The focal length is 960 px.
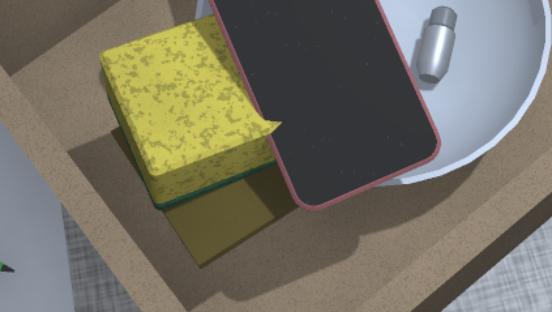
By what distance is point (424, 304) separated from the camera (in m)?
0.388

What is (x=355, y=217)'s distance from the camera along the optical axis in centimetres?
50.1

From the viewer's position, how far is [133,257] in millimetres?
379

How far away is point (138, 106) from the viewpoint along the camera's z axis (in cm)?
41.7

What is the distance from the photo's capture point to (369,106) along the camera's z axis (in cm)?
41.7

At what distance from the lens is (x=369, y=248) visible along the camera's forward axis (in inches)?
19.51

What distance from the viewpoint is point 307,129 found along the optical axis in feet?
1.366
